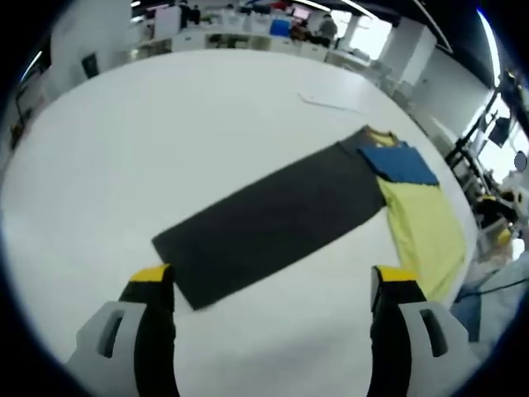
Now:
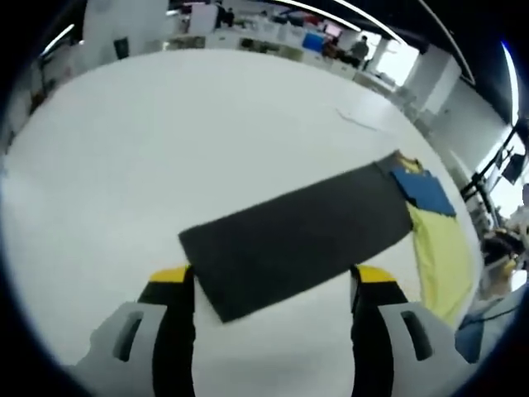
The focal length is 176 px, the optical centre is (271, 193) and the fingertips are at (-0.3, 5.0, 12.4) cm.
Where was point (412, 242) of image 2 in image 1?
[385, 219]
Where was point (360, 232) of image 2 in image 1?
[327, 215]
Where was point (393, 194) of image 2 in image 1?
[361, 172]
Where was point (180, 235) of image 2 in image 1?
[153, 240]
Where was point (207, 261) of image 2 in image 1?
[178, 259]
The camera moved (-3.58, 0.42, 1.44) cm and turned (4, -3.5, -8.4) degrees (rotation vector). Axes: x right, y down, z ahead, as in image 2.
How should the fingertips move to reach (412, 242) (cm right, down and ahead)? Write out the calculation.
In image 1: (385, 219)
Lens distortion: too large to triangulate
Estimated depth ≈ 20.4 cm
Right of the camera ≈ 22.4 cm
Down from the camera ≈ 7.8 cm
From the fingertips = (right, down, depth) - fingertips = (22.4, 7.8, 20.4) - (-0.3, 5.0, 12.4) = (22.7, 2.8, 8.0) cm
Is that point where the fingertips would close? no
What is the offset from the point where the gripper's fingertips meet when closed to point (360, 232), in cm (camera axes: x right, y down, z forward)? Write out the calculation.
In image 1: (327, 215)
Lens distortion: too large to triangulate
Estimated depth ≈ 18.9 cm
Right of the camera ≈ 10.8 cm
Down from the camera ≈ 4.7 cm
From the fingertips = (right, down, depth) - fingertips = (10.8, 4.7, 18.9) - (-0.3, 5.0, 12.4) = (11.1, -0.3, 6.5) cm
Is that point where the fingertips would close? no
